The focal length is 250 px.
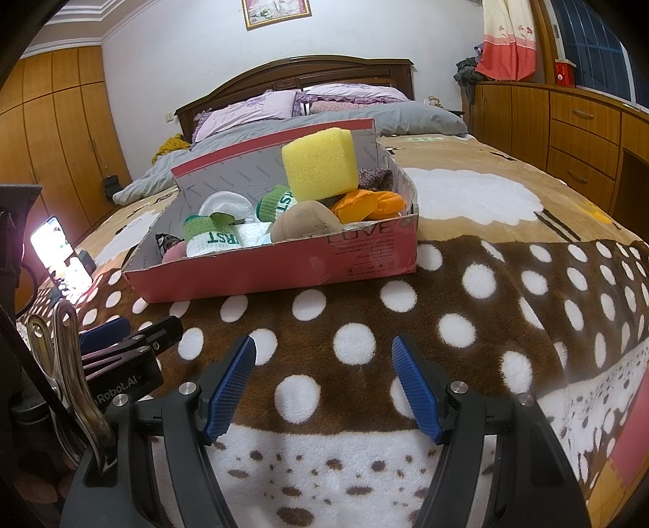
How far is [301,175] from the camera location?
0.208 meters

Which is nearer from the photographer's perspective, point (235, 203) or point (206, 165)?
point (235, 203)

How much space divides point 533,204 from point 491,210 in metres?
0.090

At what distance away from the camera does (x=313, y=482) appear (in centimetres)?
8.9

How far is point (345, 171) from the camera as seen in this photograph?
186 mm

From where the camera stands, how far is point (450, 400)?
67 millimetres

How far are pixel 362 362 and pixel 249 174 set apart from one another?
0.263 metres

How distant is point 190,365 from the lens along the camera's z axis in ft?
0.519

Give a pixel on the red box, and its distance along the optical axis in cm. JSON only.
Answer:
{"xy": [284, 272], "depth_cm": 18.2}

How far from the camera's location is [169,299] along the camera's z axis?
0.213 metres

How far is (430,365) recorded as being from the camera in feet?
0.278

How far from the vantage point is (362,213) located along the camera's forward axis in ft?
0.644

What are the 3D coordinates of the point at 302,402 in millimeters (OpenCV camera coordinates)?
(-12, 71, 124)

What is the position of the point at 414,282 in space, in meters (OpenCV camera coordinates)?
(0.067, 0.007, 0.179)

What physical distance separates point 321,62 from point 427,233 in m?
2.085

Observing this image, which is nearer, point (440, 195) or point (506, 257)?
point (506, 257)

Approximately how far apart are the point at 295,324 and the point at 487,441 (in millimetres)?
141

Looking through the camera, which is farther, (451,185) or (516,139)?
(516,139)
